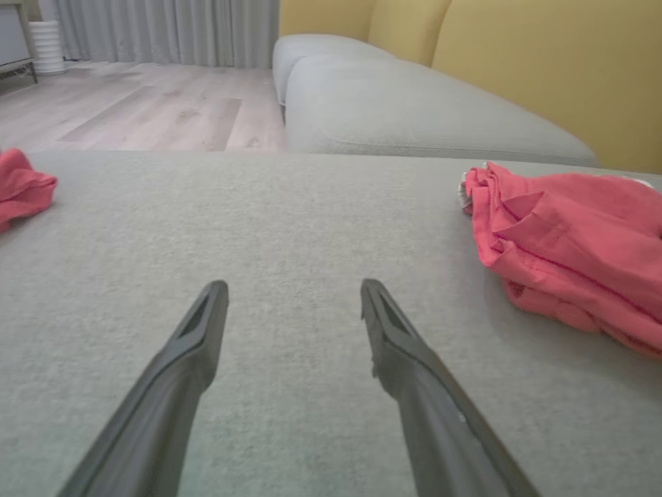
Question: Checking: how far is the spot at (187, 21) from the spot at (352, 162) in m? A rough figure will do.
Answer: 3.6 metres

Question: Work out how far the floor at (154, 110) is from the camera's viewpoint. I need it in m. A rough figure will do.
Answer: 1.8 metres

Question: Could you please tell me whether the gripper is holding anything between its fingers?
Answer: No, there is nothing between the gripper's fingers.

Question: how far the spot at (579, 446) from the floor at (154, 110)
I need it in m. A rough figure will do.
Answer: 2.2 metres

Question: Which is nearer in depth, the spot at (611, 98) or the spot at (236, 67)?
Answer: the spot at (611, 98)

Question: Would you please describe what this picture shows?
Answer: Two dark gripper fingers reach over a light grey surface with reddish-pink fabric at the left and right edges, while a grey and yellow sofa, a pale wooden floor and grey curtains appear behind.

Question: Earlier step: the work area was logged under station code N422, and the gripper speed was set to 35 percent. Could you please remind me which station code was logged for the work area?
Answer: Station code N422.

